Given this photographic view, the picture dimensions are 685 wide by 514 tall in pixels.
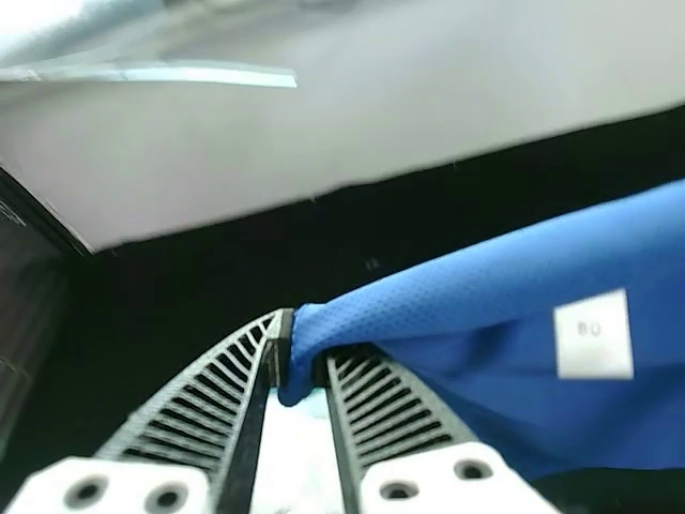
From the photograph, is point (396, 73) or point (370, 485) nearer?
point (370, 485)

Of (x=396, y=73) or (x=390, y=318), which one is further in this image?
(x=396, y=73)

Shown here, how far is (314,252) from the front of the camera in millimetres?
590

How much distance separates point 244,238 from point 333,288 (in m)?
0.191

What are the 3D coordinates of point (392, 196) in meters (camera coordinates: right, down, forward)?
(0.061, -0.076, 0.602)

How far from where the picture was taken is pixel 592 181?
1.618 ft

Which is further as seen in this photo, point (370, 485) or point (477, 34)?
point (477, 34)

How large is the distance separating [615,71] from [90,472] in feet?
2.076

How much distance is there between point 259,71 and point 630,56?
1.347ft

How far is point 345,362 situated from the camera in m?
0.114

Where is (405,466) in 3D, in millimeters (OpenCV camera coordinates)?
(10, 33, 77)

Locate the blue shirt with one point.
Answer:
[503,332]

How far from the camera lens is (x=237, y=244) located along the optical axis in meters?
0.665

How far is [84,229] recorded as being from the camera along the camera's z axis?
715mm

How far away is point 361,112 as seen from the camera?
0.584m

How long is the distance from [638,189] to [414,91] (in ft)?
0.843

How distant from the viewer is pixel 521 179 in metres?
0.535

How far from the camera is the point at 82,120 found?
58.0cm
